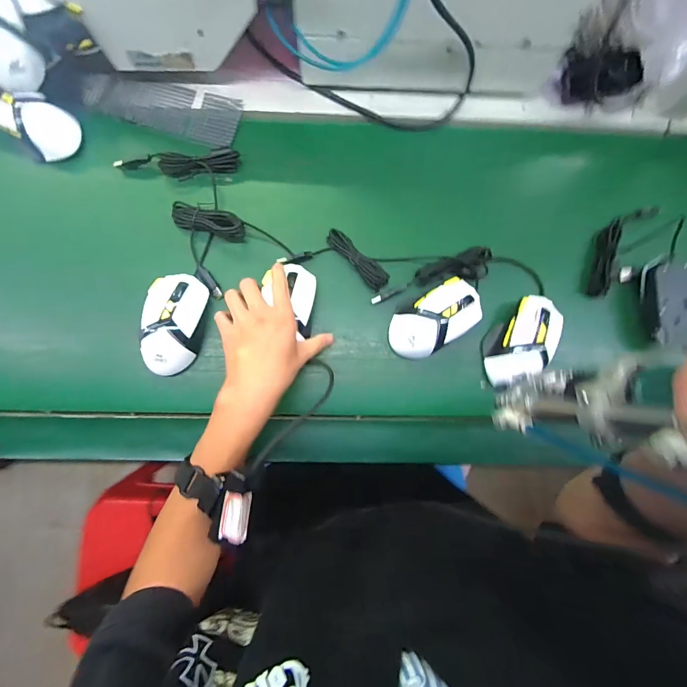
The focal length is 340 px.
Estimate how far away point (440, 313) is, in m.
0.391
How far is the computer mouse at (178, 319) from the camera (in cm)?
40.1
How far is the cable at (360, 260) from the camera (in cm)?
42.8
